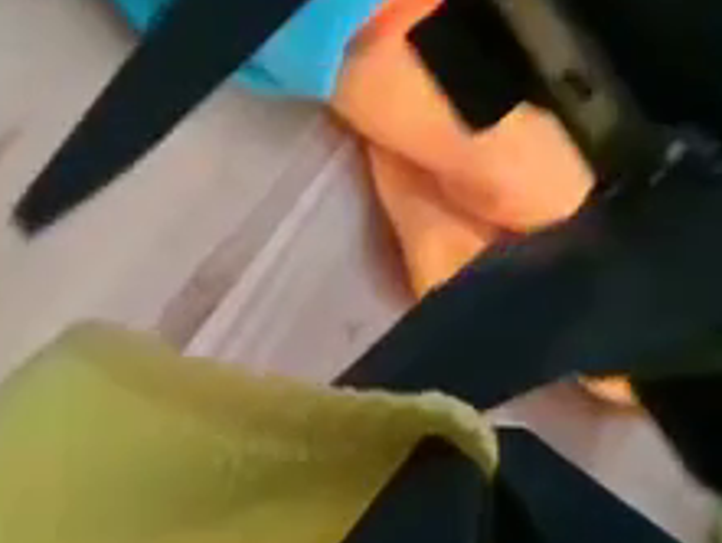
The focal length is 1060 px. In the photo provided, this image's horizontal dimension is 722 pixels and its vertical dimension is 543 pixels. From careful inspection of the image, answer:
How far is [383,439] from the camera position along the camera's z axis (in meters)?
0.12

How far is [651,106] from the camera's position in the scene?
15.3cm

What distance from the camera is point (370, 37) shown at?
48.6 cm

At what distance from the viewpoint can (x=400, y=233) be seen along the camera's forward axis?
459mm

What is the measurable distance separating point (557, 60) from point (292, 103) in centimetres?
34.8

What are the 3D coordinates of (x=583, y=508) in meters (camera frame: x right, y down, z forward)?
(0.018, 0.019, 0.084)

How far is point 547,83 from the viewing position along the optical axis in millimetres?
158

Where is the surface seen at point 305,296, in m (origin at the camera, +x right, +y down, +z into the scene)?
(-0.023, 0.010, 0.439)

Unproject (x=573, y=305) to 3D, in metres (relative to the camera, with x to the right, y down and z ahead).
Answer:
(0.027, 0.004, 0.136)

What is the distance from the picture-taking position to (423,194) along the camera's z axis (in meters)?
0.47

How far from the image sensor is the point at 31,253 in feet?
1.32

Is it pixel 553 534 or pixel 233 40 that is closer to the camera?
pixel 553 534

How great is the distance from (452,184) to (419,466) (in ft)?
1.25

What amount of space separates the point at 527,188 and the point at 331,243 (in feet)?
0.29

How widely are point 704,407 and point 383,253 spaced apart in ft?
0.99

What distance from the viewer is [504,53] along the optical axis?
0.16 m

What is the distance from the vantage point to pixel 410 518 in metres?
0.08

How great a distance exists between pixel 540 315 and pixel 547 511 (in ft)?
0.18

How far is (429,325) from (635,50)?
5.1 centimetres
